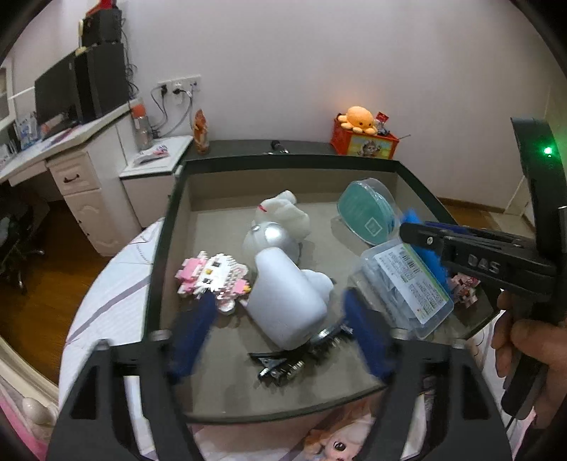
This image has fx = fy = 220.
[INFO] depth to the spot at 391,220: 0.200m.
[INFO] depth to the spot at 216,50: 0.776m.
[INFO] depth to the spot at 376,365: 0.067m.
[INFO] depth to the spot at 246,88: 0.954m.
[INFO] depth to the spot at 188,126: 1.054m.
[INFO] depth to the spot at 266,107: 1.039m.
